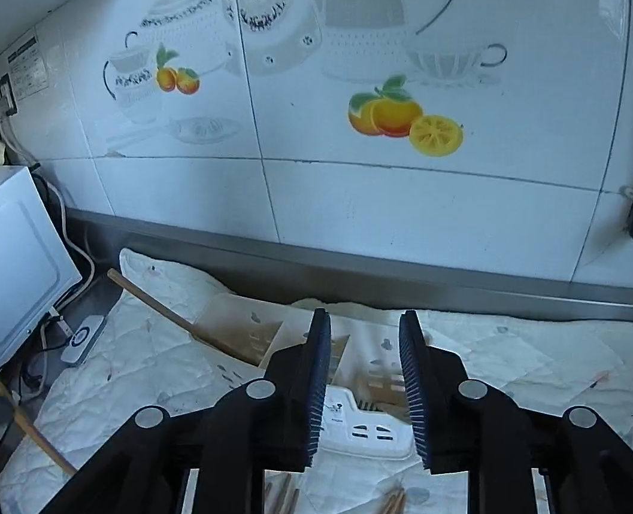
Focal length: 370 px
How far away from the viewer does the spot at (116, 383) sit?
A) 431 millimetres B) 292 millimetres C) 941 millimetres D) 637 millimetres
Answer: A
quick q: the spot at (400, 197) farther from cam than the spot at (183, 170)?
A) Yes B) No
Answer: B
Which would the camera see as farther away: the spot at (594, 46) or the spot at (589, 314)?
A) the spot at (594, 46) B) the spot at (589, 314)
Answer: B
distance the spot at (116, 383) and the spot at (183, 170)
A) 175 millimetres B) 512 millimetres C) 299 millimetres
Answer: C
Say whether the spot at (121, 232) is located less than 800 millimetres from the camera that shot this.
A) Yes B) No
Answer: A
